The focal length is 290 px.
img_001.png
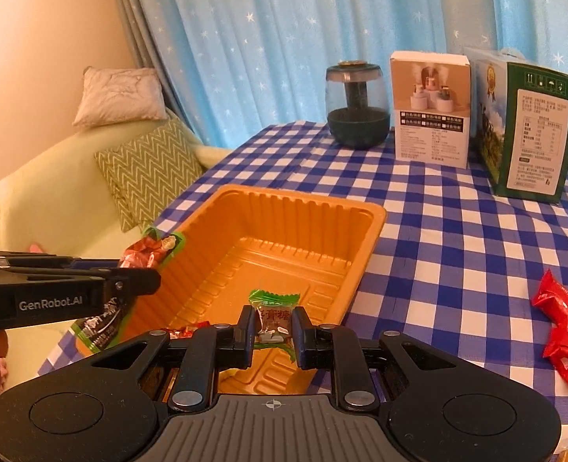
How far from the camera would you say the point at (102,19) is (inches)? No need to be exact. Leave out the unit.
41

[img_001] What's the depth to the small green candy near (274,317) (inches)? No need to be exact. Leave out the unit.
5

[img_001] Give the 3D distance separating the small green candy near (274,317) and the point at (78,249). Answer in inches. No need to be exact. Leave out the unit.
51

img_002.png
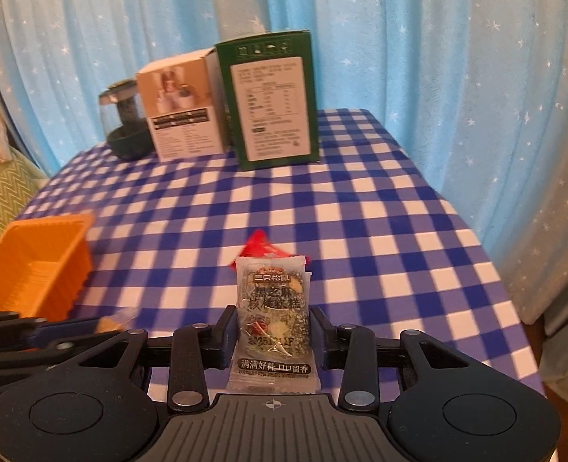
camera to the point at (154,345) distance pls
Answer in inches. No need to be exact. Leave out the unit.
3

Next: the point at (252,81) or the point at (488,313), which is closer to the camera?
point at (488,313)

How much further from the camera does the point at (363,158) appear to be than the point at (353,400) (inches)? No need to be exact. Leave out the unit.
15

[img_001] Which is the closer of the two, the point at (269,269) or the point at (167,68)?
point at (269,269)

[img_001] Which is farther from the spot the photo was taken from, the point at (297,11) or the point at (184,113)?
point at (184,113)

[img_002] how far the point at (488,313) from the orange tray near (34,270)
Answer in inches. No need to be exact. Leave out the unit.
23

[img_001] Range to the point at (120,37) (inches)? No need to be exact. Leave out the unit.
46

